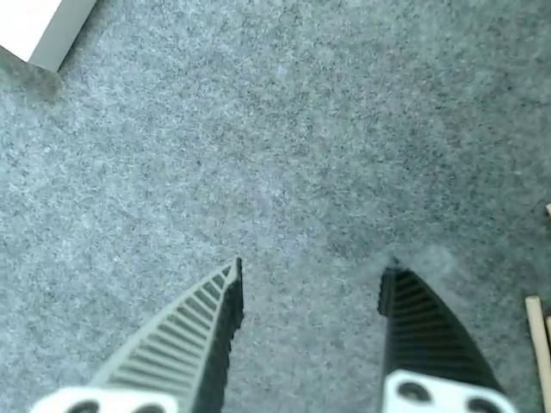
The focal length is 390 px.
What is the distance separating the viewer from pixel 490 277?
0.622 feet

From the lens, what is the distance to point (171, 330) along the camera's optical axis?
0.10 meters

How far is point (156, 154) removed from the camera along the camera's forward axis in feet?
0.64

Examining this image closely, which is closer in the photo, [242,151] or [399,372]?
[399,372]

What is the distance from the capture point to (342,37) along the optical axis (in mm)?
182

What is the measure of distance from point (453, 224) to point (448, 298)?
37mm

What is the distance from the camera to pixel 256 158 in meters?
0.19

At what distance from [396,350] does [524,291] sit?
13.9 cm

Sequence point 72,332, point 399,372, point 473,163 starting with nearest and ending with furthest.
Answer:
point 399,372
point 473,163
point 72,332

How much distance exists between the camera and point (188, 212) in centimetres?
19.7

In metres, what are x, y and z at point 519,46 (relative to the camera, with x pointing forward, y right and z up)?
(0.176, 0.112, 0.073)

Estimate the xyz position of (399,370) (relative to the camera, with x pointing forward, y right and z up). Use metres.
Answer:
(0.081, 0.026, -0.034)

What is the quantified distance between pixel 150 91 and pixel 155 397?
155 millimetres

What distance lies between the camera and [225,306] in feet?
0.34

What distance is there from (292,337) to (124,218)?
106 mm

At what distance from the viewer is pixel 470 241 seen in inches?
7.40

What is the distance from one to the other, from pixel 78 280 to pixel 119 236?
1.30 inches

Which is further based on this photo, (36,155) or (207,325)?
(36,155)

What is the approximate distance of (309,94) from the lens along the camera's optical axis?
186 mm

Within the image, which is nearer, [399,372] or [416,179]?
[399,372]

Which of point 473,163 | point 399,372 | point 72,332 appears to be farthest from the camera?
point 72,332

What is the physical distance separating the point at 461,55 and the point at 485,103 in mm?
25

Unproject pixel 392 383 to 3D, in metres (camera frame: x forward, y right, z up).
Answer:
(0.075, 0.023, -0.034)
